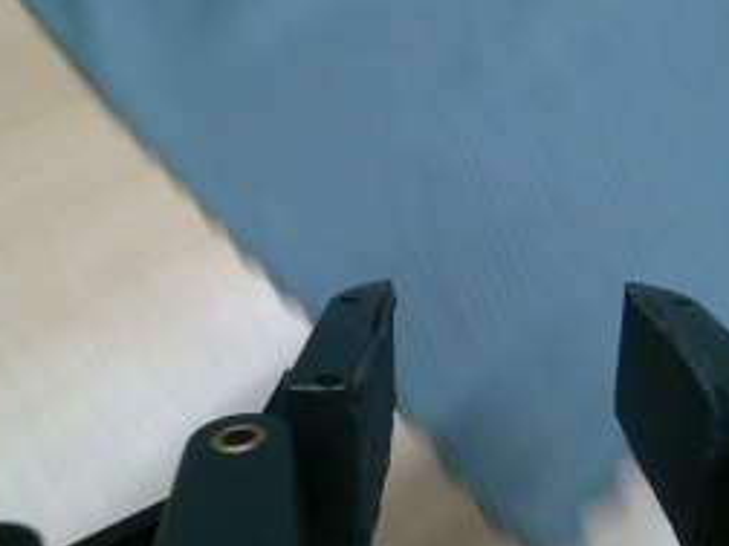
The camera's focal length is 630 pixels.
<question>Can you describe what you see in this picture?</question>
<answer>I see a blue cloth with a zigzag edge lying on a pale, wood-like surface, with the dark jaws of my gripper in the foreground.</answer>
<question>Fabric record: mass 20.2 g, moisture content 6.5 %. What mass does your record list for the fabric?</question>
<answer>20.2 g</answer>
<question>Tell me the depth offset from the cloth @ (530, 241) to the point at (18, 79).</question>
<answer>1.1 in.</answer>
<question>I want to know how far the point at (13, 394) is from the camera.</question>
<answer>5.4 in.</answer>
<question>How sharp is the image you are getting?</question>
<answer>It is rather soft and blurry.</answer>
